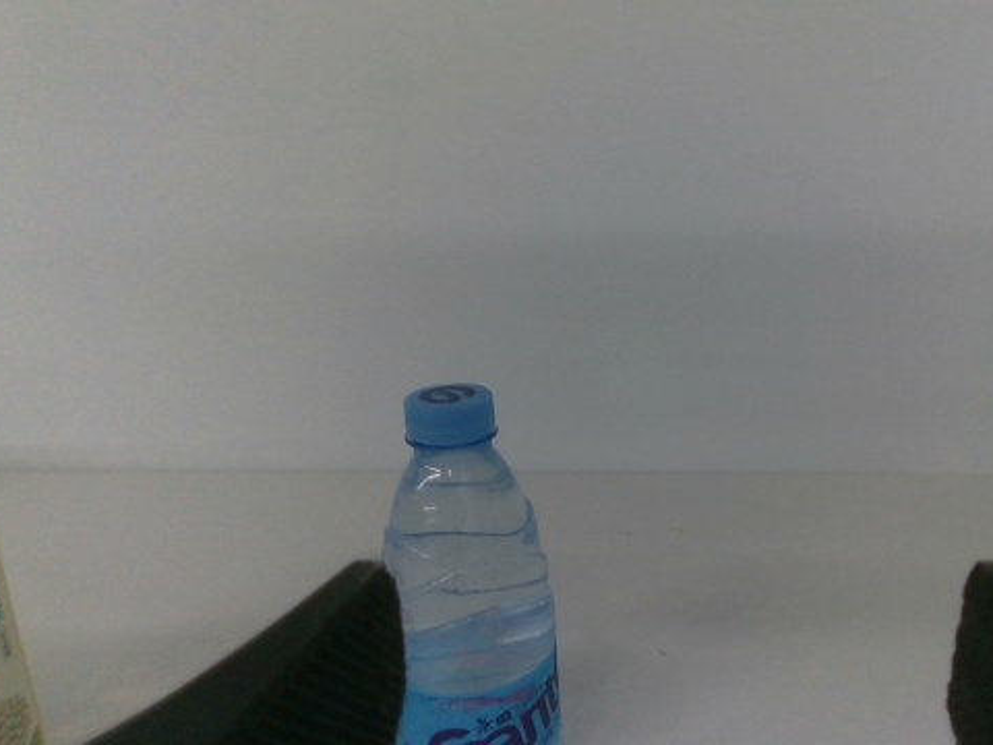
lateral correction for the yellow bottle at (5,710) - Left.
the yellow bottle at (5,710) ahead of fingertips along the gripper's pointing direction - 18.0 centimetres.
